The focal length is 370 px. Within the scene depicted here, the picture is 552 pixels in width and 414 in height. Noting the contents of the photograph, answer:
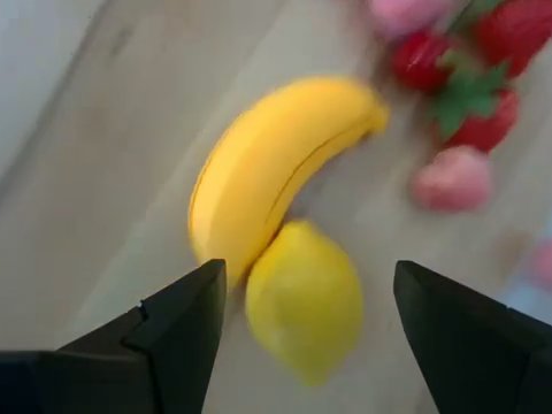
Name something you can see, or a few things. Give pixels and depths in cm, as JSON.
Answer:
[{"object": "banana", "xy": [275, 161], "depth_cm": 13.1}, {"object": "yellow lemon", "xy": [303, 301], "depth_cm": 12.8}]

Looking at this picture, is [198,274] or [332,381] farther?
[332,381]

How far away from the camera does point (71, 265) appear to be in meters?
0.148

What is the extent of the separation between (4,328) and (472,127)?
20.2cm

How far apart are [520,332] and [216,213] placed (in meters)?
0.095

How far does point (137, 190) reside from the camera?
0.151 m

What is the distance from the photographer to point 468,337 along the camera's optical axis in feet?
0.236

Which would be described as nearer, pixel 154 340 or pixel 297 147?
pixel 154 340

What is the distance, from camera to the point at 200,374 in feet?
0.267

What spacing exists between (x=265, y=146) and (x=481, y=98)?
0.292 ft

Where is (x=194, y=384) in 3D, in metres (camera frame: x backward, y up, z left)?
(-0.078, -0.038, 0.017)

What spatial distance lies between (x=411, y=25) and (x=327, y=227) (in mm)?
90

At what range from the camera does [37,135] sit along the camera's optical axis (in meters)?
0.145

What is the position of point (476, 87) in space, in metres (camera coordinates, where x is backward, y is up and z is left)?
(-0.147, 0.047, -0.080)

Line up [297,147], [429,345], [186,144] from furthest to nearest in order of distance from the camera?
[186,144] → [297,147] → [429,345]

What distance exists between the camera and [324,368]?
0.451 feet

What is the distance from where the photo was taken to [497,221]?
17.8 cm

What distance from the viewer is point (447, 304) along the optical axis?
0.078m
